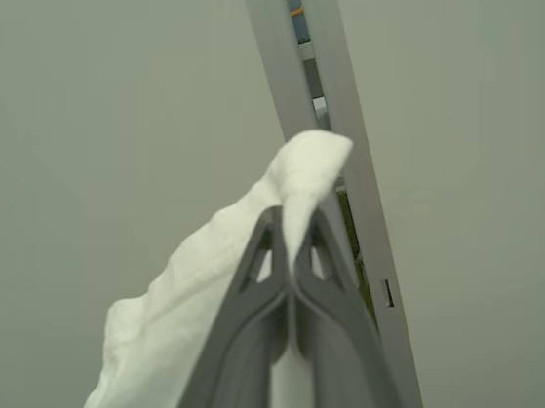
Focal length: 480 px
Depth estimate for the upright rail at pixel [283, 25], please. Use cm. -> 46.5
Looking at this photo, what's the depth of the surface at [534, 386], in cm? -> 54.6
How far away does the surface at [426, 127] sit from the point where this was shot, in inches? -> 18.5
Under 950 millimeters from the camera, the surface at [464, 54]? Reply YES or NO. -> YES
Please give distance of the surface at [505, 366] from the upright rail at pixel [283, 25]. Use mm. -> 443
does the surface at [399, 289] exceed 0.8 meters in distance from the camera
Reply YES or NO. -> NO
